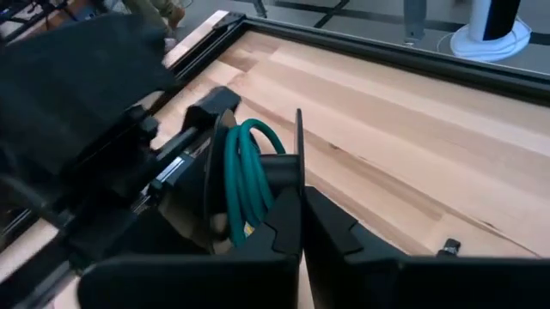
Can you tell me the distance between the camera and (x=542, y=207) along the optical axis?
0.22 metres

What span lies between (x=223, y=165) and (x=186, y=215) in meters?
0.04

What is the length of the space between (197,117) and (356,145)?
0.698ft

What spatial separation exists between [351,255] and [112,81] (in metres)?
0.09

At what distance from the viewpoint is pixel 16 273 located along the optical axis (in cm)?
10.9

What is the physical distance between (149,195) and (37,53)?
7.5 centimetres

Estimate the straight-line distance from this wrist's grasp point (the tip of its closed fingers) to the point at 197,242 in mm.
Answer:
60

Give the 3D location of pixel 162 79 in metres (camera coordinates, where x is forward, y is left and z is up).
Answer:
(0.108, 0.043, 0.028)

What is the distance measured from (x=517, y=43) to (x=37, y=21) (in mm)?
2378

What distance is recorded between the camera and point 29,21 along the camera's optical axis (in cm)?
152.8

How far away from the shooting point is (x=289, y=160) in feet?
0.39

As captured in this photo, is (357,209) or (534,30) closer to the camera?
(357,209)

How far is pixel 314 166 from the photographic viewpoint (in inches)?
13.09

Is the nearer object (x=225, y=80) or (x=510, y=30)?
(x=225, y=80)

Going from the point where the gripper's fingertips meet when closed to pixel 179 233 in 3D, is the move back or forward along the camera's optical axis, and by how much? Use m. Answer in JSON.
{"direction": "forward", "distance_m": 0.020}

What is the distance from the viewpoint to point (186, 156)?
152mm

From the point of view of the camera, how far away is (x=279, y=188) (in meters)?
0.12

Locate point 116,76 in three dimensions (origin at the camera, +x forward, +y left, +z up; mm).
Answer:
(94, 54, 26)

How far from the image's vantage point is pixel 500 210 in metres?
0.23

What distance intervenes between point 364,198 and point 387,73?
0.18 meters

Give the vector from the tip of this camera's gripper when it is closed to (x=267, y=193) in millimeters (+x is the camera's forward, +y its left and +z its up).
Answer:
(3, 13, 2)

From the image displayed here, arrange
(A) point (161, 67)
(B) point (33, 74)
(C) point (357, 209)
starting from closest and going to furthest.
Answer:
1. (B) point (33, 74)
2. (A) point (161, 67)
3. (C) point (357, 209)

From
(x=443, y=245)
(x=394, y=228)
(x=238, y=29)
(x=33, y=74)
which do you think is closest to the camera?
(x=33, y=74)

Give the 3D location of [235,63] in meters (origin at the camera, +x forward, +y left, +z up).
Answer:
(0.538, 0.076, 0.171)

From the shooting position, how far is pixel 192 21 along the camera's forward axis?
2860 millimetres

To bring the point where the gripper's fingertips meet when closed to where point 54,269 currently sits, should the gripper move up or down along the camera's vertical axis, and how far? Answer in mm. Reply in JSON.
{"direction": "down", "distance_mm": 30}

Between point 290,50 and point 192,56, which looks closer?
point 290,50
